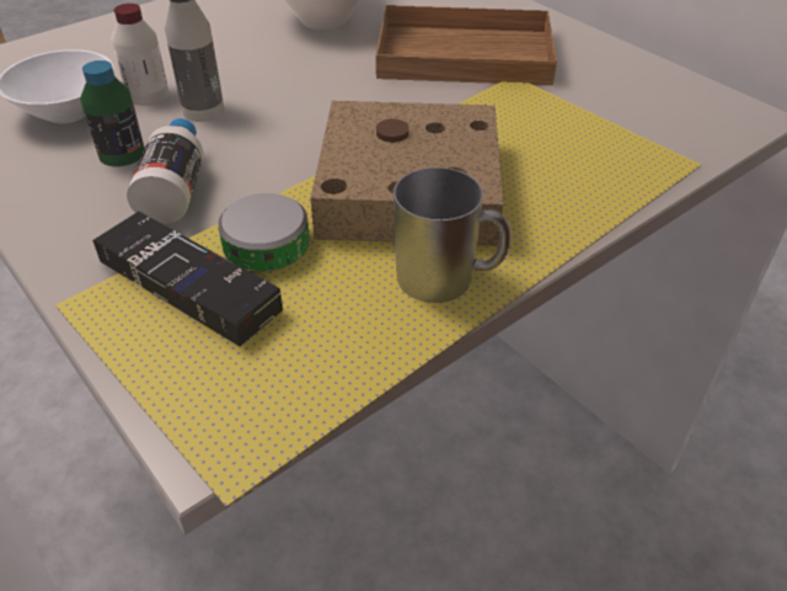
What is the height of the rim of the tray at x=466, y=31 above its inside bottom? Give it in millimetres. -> 31
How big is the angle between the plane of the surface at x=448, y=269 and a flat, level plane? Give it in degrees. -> 88
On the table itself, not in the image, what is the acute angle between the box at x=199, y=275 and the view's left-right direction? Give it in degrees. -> 36
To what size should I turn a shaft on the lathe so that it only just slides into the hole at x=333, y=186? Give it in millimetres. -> 26
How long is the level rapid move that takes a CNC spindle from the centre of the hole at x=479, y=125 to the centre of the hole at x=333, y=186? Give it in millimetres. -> 185
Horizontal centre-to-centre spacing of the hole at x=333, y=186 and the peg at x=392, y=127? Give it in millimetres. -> 109
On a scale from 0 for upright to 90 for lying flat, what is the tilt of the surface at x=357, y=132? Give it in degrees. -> 90
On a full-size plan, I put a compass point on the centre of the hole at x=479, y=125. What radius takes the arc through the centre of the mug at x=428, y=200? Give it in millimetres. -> 190
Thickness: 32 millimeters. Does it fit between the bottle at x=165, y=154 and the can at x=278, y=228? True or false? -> true
